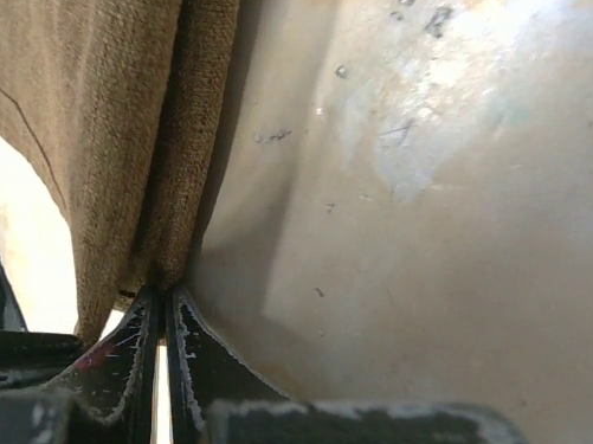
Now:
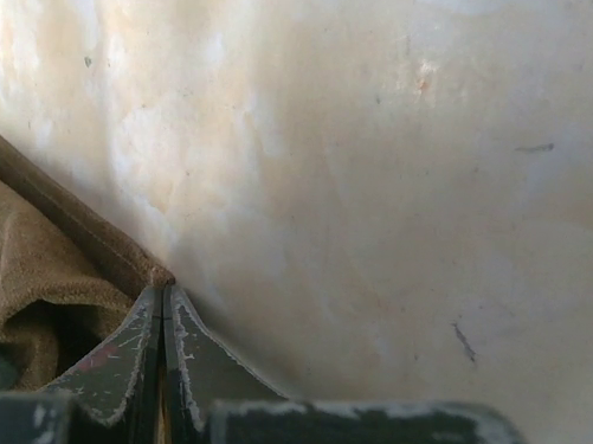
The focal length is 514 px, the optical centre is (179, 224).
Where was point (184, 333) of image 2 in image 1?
on the gripper
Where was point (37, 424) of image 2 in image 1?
on the gripper
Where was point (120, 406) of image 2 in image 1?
on the gripper
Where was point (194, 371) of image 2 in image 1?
on the gripper
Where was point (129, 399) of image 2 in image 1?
on the gripper
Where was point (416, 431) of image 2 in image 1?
on the gripper
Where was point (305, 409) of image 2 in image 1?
on the gripper
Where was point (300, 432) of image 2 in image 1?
on the gripper
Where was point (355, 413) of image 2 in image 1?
on the gripper
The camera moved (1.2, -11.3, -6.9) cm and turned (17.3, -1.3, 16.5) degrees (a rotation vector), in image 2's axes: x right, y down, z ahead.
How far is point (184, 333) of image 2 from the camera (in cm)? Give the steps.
In image 1: it moves with the camera, so can't triangulate
Depth: about 10.4 cm
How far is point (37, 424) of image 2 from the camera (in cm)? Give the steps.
In image 1: it moves with the camera, so can't triangulate
Depth: about 3.2 cm
